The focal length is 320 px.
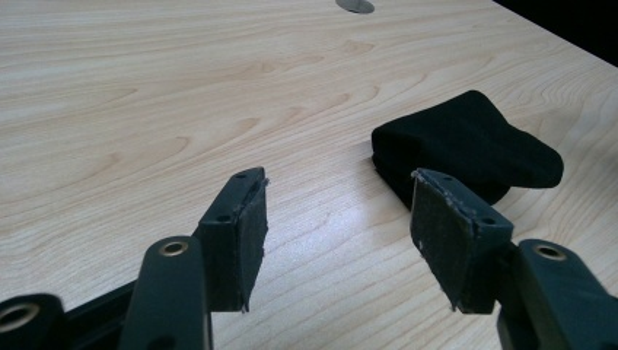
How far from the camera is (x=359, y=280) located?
16.3 centimetres

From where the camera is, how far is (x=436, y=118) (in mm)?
198

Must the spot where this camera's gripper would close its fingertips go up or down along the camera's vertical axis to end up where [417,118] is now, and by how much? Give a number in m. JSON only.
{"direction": "up", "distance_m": 0.043}

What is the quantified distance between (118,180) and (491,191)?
216mm

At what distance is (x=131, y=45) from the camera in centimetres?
26.3

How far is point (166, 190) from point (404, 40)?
11.81 inches

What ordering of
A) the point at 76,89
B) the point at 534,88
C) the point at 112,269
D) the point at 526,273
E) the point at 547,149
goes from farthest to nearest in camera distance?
1. the point at 534,88
2. the point at 76,89
3. the point at 547,149
4. the point at 112,269
5. the point at 526,273

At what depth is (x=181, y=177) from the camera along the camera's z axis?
18.7 centimetres

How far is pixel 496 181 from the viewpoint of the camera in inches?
6.90

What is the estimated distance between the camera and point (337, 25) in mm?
348

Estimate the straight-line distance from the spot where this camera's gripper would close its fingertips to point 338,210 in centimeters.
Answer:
7.8

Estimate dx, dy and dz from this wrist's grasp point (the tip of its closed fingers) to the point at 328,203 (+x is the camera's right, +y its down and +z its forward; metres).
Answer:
(0.002, 0.010, 0.078)

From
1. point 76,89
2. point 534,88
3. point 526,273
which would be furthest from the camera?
point 534,88

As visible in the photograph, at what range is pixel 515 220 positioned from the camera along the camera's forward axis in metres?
0.206

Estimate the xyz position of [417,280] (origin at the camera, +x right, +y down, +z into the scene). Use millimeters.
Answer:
(58, 56, 168)

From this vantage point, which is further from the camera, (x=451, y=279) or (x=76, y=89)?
(x=76, y=89)

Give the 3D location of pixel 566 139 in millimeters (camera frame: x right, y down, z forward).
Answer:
(225, -32, 275)

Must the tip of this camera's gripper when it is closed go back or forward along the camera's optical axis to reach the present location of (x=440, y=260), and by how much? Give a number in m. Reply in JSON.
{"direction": "back", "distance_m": 0.032}

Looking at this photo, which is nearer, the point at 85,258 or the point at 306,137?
the point at 85,258

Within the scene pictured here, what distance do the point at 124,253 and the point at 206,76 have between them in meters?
0.154

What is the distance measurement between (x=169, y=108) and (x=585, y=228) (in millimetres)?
296

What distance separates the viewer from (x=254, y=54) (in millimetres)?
285

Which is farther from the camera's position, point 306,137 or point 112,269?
point 306,137

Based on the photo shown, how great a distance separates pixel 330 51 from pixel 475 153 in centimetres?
18.3

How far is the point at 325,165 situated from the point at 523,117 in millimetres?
206

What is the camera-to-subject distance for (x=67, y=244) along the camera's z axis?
152 millimetres

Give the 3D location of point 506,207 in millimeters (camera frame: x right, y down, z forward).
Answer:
(133, 22, 212)
